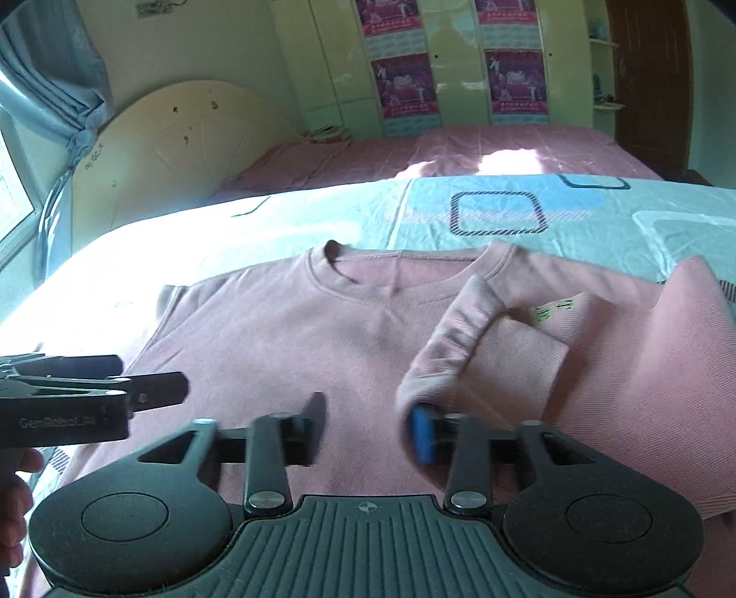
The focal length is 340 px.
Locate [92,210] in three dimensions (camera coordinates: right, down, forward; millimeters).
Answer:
(-973, -376, 877)

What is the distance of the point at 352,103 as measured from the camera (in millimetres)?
2093

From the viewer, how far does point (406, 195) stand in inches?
16.60

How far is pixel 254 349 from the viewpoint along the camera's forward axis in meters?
0.27

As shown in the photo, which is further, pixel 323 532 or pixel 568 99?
pixel 568 99

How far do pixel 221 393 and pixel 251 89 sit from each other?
2.09 metres

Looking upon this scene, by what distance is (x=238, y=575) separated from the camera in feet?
0.12

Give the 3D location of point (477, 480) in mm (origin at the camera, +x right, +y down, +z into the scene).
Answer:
(23, 34, 63)

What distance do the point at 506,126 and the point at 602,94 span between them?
1314 millimetres

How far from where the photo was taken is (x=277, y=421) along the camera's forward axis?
0.304 ft

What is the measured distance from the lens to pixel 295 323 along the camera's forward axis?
10.94 inches

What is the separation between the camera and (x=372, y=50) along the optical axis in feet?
5.81

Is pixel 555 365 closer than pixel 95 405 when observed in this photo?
No

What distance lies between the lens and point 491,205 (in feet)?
1.20

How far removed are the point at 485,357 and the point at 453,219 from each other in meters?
0.21

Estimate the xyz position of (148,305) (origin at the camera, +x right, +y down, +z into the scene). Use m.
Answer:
(-0.284, -0.016, 0.379)

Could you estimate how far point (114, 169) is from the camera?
3.061ft

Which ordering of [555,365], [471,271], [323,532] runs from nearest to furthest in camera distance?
[323,532], [555,365], [471,271]

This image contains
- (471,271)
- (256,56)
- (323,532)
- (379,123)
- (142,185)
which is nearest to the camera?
(323,532)

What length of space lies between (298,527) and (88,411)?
0.358ft

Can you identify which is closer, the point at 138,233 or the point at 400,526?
the point at 400,526

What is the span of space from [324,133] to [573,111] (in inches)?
68.88

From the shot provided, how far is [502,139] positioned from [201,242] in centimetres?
134.1
